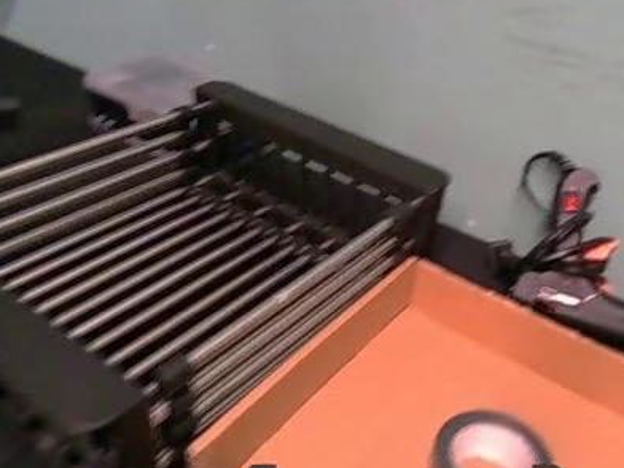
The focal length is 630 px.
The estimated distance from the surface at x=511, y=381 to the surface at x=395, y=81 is 26 cm.
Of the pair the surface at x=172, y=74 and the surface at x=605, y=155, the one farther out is the surface at x=172, y=74.
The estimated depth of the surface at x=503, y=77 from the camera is 45 cm.
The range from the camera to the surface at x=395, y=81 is 51 cm.
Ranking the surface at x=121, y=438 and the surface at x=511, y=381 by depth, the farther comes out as the surface at x=511, y=381.
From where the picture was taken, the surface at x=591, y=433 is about 34 cm away.
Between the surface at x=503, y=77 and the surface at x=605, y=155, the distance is 9 cm.
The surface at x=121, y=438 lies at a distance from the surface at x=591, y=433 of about 26 cm.
